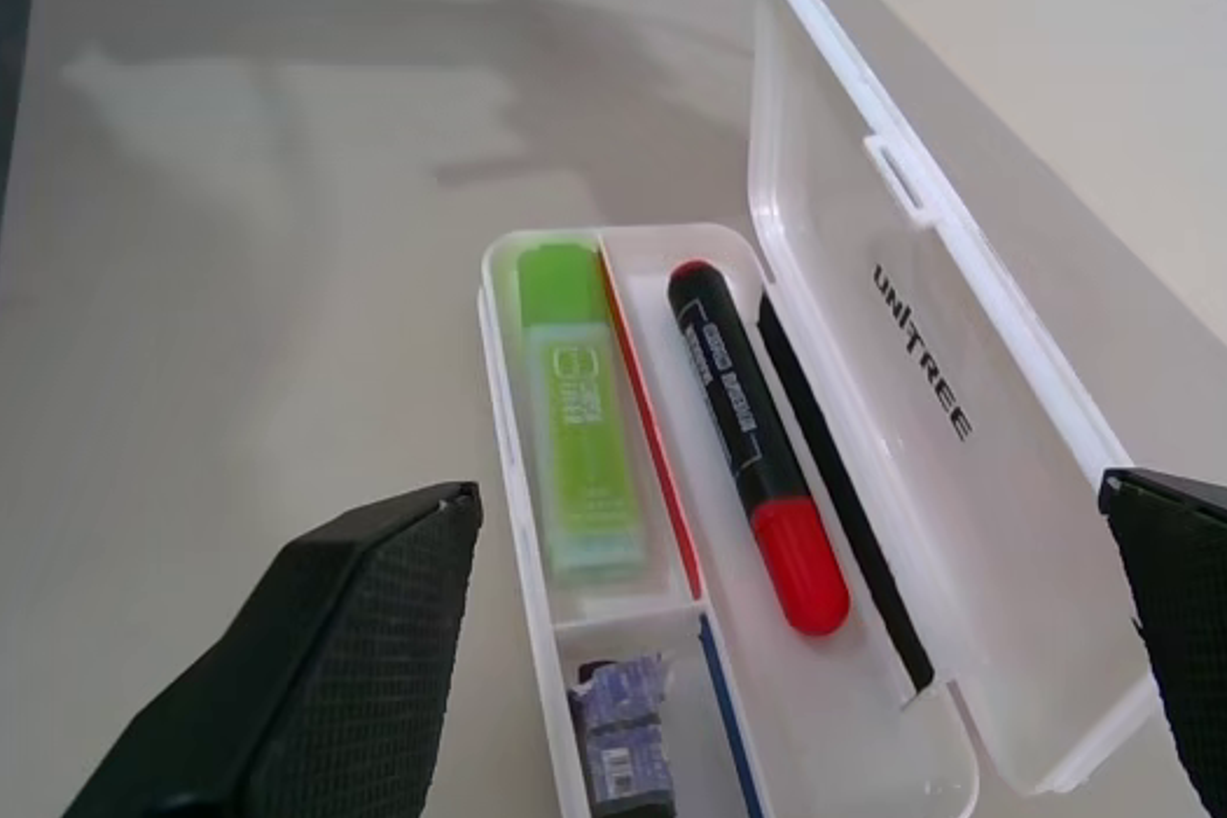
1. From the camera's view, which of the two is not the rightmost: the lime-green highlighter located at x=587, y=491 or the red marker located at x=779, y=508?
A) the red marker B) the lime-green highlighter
B)
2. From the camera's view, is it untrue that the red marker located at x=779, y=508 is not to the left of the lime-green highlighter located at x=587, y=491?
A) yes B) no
B)
